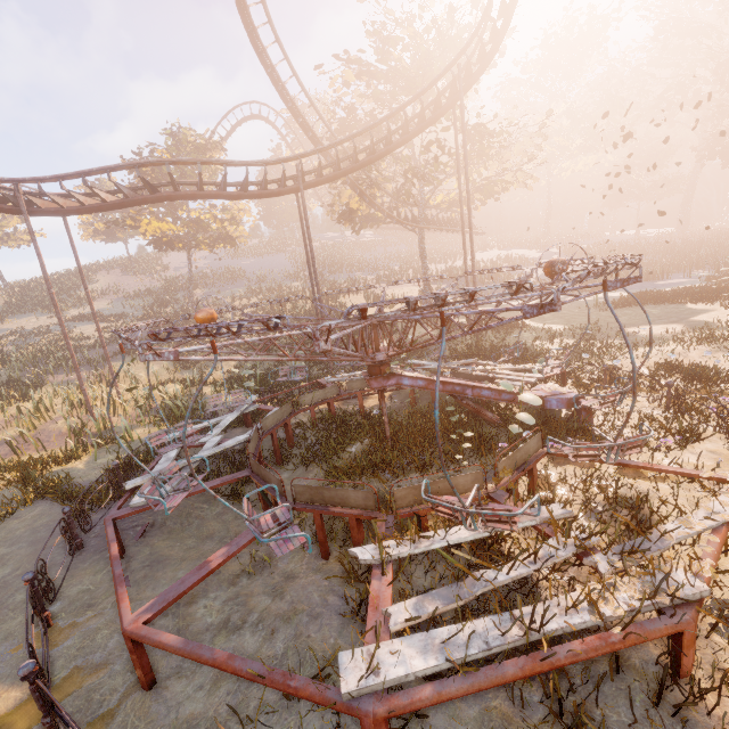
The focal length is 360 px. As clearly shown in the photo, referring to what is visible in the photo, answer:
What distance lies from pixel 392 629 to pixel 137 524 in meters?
6.88

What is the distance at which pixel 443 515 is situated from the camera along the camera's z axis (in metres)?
4.59

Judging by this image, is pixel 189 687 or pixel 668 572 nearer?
pixel 668 572

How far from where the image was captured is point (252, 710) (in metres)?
4.02

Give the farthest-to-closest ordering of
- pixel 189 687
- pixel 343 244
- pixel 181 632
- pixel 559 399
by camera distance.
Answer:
1. pixel 343 244
2. pixel 559 399
3. pixel 181 632
4. pixel 189 687

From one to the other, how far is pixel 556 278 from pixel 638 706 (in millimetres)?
6504

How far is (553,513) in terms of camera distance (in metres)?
5.12

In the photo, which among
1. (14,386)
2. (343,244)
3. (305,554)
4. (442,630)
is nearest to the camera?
(442,630)

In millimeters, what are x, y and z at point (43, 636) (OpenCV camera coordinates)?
(-4453, 3773, 5062)

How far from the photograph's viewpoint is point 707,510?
15.7 ft

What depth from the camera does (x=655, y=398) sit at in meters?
9.98

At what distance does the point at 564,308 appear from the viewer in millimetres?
22922

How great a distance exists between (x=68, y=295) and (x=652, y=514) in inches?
2197

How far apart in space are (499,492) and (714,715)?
2.96m

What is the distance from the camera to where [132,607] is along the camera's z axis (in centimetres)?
580

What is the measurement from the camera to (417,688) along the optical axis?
3.28 metres

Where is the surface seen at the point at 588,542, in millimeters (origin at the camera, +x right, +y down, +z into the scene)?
(2775, 2210, 4520)

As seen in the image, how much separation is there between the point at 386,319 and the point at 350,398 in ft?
24.8

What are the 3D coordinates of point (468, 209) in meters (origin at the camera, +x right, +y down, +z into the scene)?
(4.74, -7.07, 16.58)

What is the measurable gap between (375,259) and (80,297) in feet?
123

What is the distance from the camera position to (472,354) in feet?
48.2

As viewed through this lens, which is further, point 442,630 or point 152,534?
point 152,534

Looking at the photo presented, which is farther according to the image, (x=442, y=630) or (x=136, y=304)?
(x=136, y=304)
